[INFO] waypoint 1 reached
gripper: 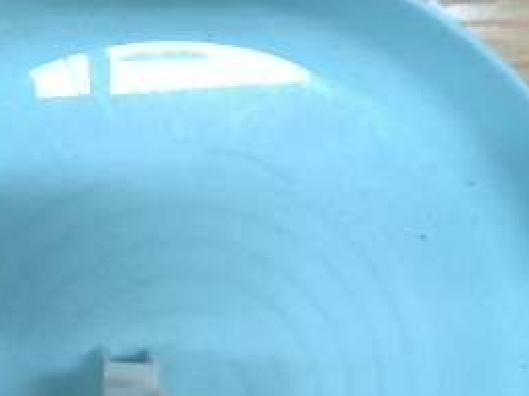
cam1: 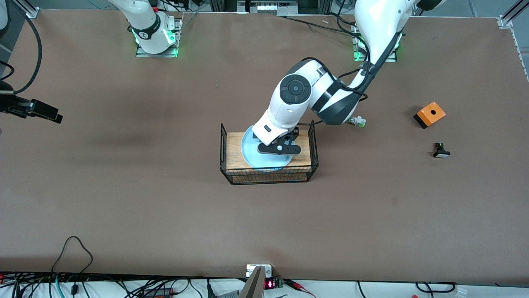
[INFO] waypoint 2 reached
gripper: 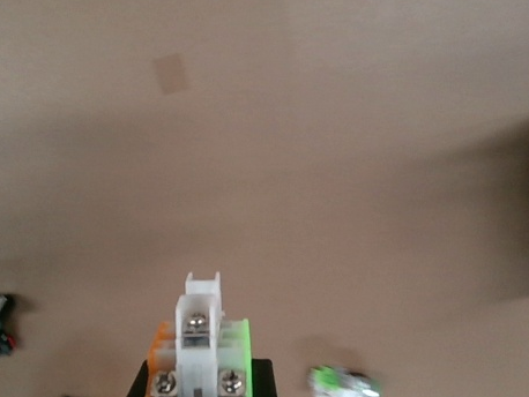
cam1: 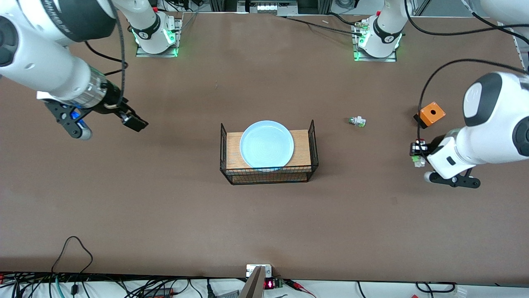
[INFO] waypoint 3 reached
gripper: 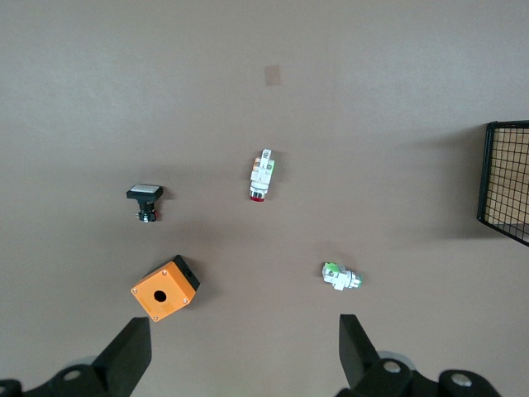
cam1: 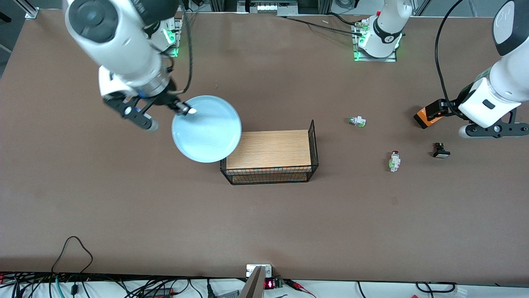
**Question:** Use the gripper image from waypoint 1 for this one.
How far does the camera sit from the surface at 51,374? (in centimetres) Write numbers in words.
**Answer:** Fifteen centimetres.

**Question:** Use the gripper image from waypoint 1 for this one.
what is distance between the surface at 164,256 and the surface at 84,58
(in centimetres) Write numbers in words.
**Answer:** Four centimetres.

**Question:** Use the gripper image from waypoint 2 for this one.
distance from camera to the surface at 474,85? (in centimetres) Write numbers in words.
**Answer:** Thirty-nine centimetres.

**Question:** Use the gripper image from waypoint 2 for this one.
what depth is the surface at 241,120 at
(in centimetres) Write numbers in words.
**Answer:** Thirty-eight centimetres.

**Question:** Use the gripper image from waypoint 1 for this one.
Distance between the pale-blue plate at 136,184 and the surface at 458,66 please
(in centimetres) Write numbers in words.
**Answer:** Seven centimetres.

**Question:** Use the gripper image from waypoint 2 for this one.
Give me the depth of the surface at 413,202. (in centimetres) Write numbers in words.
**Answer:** Forty-two centimetres.

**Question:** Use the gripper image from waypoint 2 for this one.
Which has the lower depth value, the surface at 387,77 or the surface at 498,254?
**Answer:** The surface at 387,77.

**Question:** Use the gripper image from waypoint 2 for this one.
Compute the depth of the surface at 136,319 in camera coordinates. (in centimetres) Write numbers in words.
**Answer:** Forty-three centimetres.

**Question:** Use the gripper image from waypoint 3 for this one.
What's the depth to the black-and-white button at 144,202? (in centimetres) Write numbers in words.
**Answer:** Fifty-three centimetres.

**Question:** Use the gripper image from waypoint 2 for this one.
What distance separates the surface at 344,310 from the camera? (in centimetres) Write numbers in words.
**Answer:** Forty-five centimetres.

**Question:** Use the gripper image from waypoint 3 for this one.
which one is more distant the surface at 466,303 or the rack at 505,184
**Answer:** The surface at 466,303.

